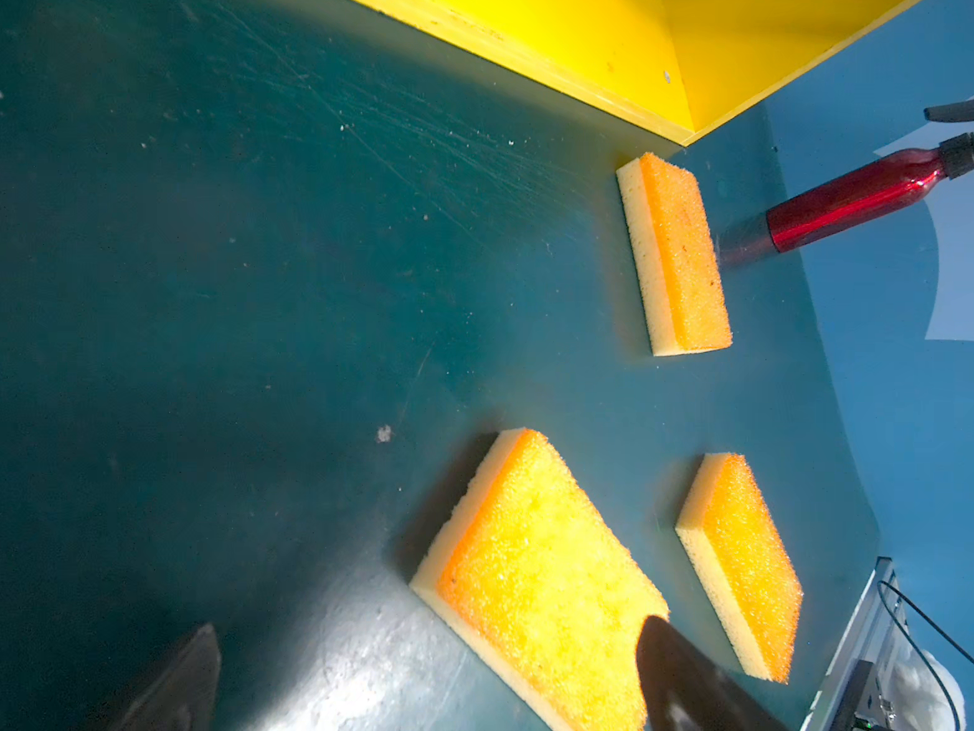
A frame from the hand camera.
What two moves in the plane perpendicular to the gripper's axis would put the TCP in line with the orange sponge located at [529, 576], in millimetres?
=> 37 mm to the right and 31 mm down.
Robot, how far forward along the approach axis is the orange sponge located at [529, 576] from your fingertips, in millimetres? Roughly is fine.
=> 41 mm.
